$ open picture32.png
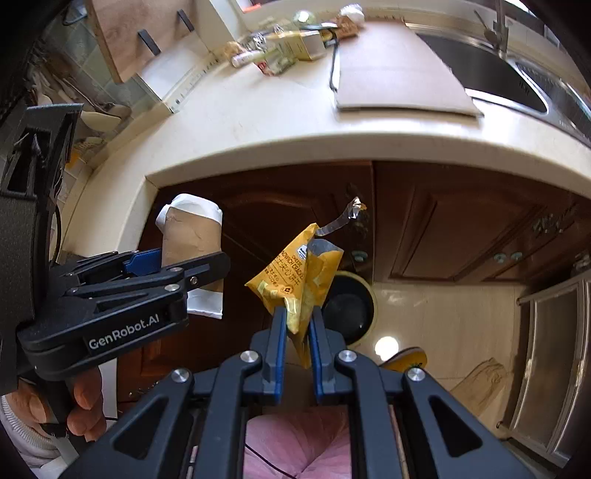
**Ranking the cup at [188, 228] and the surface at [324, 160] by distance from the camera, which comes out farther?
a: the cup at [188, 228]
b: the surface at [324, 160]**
b

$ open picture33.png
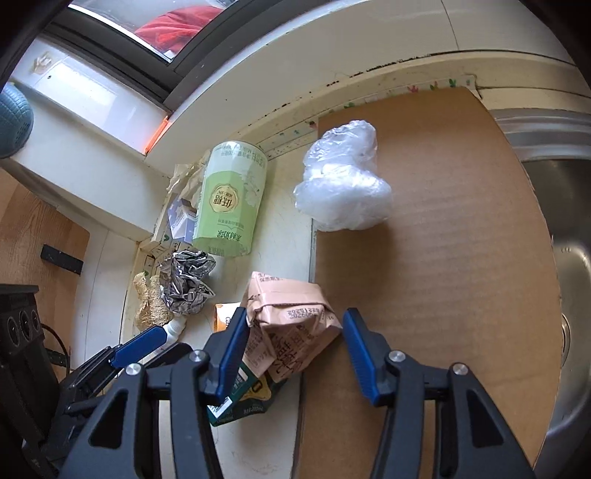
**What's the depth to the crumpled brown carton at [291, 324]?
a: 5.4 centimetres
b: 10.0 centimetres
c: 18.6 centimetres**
b

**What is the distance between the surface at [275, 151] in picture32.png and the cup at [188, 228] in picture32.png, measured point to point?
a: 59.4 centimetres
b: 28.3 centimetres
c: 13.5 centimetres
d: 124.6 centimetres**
c

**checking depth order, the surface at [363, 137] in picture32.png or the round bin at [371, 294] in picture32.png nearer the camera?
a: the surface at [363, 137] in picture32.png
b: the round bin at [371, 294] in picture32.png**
a

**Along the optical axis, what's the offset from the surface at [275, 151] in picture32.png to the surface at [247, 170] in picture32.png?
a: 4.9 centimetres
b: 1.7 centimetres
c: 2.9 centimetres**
a

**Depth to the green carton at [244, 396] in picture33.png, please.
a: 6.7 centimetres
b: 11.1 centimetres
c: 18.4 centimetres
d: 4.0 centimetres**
b

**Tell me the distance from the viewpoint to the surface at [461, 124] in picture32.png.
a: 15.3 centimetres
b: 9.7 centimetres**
a

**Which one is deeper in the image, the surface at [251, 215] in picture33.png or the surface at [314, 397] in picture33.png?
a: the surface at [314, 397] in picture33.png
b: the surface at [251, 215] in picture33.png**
b

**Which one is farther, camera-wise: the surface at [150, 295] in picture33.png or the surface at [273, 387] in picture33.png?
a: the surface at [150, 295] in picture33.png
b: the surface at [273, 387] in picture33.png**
a

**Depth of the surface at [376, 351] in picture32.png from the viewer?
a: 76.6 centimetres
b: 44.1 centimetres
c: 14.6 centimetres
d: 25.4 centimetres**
a

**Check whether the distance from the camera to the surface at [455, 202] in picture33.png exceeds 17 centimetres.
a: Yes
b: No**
b

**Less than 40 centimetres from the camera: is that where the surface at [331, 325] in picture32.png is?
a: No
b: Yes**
a

